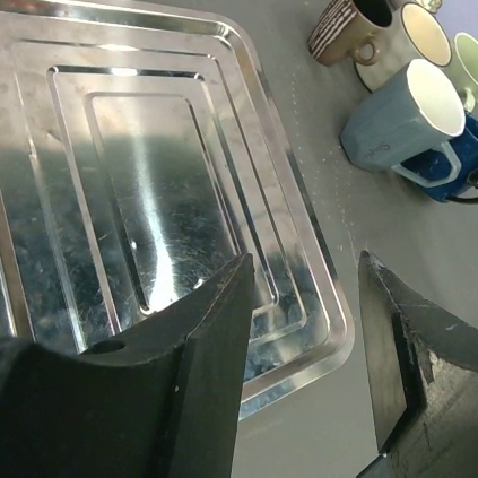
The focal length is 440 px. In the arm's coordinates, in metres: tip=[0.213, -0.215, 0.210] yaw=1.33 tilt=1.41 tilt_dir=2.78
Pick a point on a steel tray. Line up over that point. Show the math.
Steel tray: at (104, 163)
Going straight down, the gripper lands at: (135, 351)
Gap right in the picture ≈ -0.048 m
Gap up in the picture ≈ 0.128 m
Picture right, in the arm's axes = (cos(yaw), sin(yaw)) = (cos(1.33), sin(1.33)) = (0.238, 0.971)
Picture up, in the arm's axes = (-sin(yaw), cos(yaw)) = (-0.971, 0.238)
Move = gap right · picture right + gap up · picture up = -0.048 · (0.238, 0.971) + 0.128 · (-0.971, 0.238) = (-0.136, -0.016) m
Target = tip + move = (0.213, -0.215) + (-0.136, -0.016) = (0.077, -0.231) m
Distance to move = √((-0.136)² + (-0.016)²) = 0.137 m
Lined up already (within 0.02 m)? 0.137 ≥ 0.02, so no
